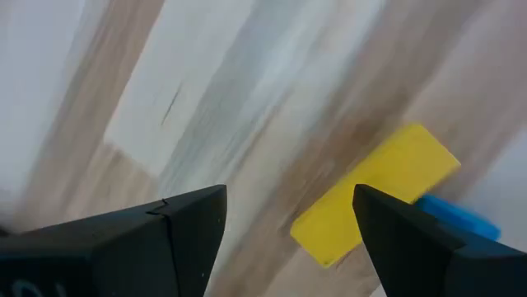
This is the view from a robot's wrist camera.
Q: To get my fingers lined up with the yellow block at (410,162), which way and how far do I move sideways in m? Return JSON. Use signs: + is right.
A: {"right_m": 0.052}
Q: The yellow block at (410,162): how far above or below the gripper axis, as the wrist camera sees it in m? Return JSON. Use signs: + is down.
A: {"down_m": -0.012}
